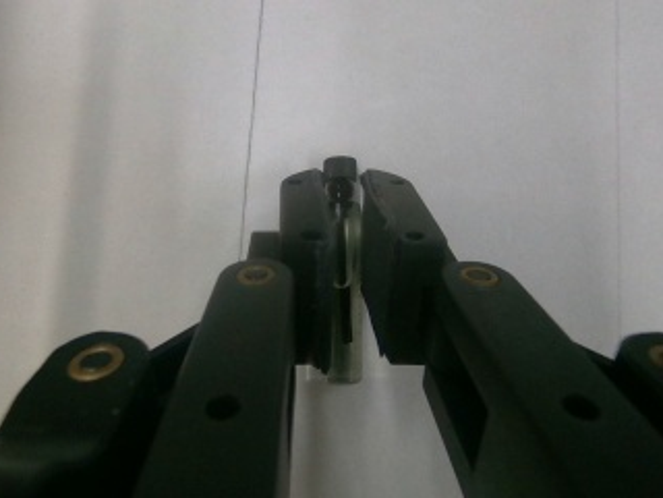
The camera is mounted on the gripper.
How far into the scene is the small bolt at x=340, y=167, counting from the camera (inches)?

Roughly 4.0 inches

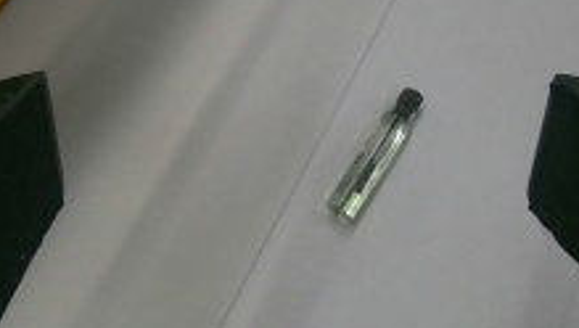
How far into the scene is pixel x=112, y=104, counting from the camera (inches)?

Roughly 8.6 inches

